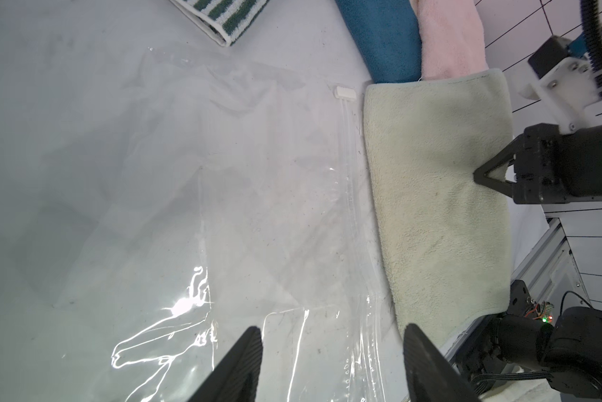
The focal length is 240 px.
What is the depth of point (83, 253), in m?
0.186
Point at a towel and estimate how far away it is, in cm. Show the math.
Location: (438, 125)
Opposite edges: (432, 81), (463, 324)
Span in pixels = √((463 − 432)² + (324 − 81)²) = 245 px
True span ≈ 32.3 cm
Depth = focal length × true span ÷ span in pixels = 240 × 32.3 ÷ 245 = 31.6 cm
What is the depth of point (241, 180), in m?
0.243
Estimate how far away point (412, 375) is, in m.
0.079
